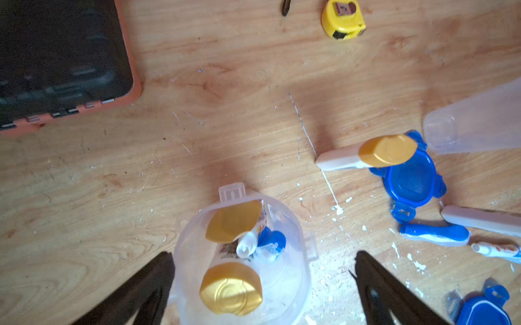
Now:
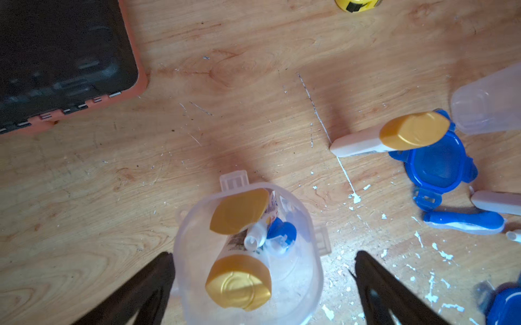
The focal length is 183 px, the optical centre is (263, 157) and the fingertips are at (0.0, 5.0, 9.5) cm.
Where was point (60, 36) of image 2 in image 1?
[57, 42]
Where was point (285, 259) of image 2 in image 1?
[273, 266]
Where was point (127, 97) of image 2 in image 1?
[119, 104]
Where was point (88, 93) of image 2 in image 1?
[80, 98]
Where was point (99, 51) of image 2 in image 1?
[95, 59]
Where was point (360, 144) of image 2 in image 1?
[342, 159]
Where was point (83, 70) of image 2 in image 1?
[78, 76]
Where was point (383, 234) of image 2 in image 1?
[363, 245]
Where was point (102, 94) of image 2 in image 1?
[95, 100]
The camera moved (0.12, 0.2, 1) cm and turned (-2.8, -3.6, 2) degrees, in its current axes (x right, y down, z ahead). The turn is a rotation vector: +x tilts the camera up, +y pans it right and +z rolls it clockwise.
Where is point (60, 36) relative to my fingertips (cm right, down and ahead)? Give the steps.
Same point in image 1: (57, 42)
Lens distortion: small, but non-square pixels can throw off triangulation
Depth by eye ≈ 17.7 cm
Right of the camera ≈ -19.8 cm
Down from the camera ≈ -11.0 cm
From the fingertips = (right, down, depth) - fingertips = (-19.8, -11.0, 17.7) - (0.0, 5.0, 9.5) = (-19.8, -16.0, 8.2) cm
Would the fingertips close on that exact spot? no
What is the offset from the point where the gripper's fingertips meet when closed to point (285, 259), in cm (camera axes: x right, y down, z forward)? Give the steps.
Same point in image 1: (273, 266)
Lens distortion: small
Corrected for the turn = (273, 266) rotated by (2.8, 3.6, -2) degrees = (288, 254)
Disparity in y = 254 - 259 = -5 px, too small to triangulate
Depth by eye ≈ 12.3 cm
Right of the camera ≈ 1.5 cm
Down from the camera ≈ 6.4 cm
From the fingertips = (right, down, depth) - fingertips = (1.5, 6.4, 12.3) - (0.0, 5.0, 9.5) = (1.5, 1.4, 2.8) cm
Would the fingertips close on that exact spot? no
